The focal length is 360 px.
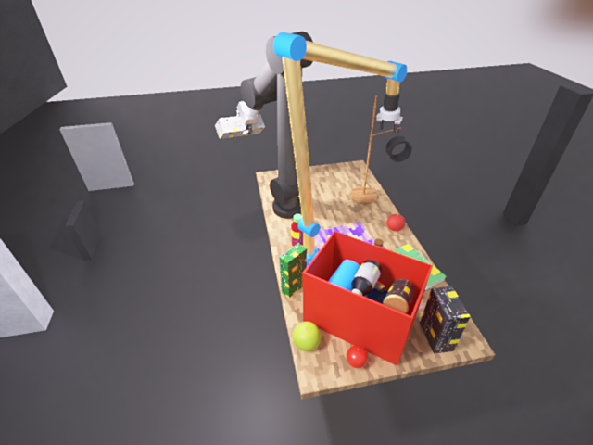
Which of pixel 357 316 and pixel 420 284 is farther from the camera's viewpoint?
pixel 420 284

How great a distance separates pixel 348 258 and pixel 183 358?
122.0 cm

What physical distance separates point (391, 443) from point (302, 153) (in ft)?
4.397

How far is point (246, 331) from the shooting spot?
6.523 ft

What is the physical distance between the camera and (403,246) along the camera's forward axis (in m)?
1.323

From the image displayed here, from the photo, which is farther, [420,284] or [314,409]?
[314,409]

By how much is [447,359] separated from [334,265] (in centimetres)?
42.3

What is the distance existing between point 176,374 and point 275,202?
1038 mm

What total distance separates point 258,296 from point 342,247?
46.77 inches

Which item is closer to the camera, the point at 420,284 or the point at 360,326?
the point at 360,326

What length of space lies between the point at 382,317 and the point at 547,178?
2.160 m

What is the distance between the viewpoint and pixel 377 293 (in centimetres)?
106.7

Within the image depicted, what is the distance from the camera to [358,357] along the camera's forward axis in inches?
37.51

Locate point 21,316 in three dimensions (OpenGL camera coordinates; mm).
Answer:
(-1477, -506, -1910)

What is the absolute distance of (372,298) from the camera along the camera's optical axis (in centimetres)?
105.8

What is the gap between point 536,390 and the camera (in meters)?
1.711

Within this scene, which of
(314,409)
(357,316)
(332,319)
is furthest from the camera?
(314,409)

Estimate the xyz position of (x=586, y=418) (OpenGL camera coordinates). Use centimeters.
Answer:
(131.8, -88.9, -161.1)

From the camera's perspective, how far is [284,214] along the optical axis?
4.849 feet

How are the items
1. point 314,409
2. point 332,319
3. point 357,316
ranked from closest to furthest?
point 357,316 < point 332,319 < point 314,409

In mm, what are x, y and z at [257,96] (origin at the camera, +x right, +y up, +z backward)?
(-148, 472, -1335)

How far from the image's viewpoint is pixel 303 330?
3.262 ft

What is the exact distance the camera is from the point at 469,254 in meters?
2.426
